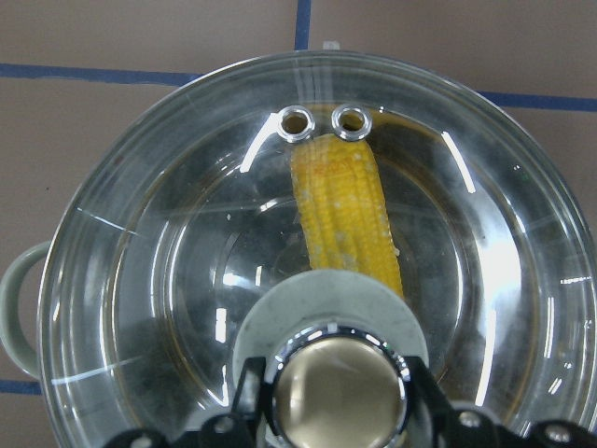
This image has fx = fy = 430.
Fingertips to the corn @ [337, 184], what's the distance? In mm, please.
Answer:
103 mm
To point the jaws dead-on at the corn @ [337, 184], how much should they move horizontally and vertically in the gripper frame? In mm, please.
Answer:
7 mm right, 71 mm up
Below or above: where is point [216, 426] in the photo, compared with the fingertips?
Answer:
below
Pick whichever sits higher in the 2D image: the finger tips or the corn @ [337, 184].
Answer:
the corn @ [337, 184]
